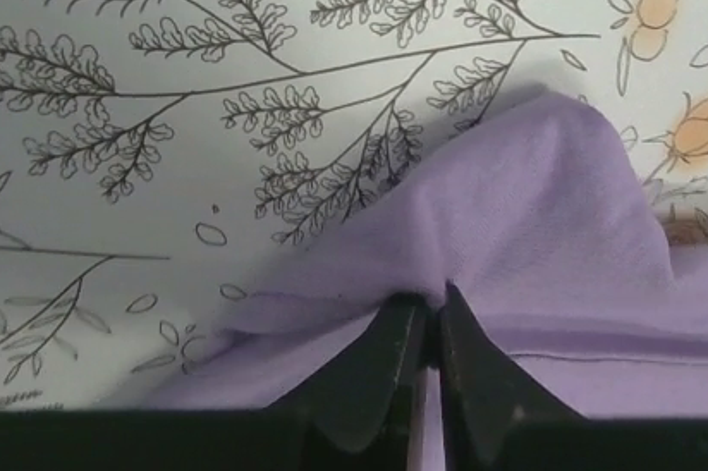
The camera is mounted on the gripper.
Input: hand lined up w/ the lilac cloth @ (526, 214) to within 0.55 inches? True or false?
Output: False
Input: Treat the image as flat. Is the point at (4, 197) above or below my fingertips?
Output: Above
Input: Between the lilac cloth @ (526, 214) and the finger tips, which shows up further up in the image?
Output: The lilac cloth @ (526, 214)
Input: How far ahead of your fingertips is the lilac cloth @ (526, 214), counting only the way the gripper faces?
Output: 0.6 inches
